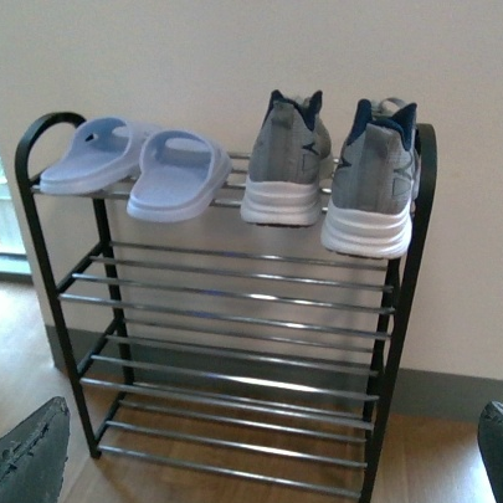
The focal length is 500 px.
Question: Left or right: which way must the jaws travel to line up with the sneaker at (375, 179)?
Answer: right

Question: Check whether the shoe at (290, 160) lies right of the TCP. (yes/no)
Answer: yes

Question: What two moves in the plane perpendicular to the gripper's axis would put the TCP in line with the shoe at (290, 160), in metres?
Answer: right by 0.047 m, down by 0.054 m

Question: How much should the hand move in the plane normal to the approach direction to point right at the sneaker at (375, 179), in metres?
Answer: right by 0.118 m, down by 0.055 m

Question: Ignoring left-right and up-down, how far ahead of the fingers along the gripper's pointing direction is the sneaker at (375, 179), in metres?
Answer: 0.363 m

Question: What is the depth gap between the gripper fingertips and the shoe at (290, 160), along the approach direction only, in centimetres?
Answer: 42.5 cm

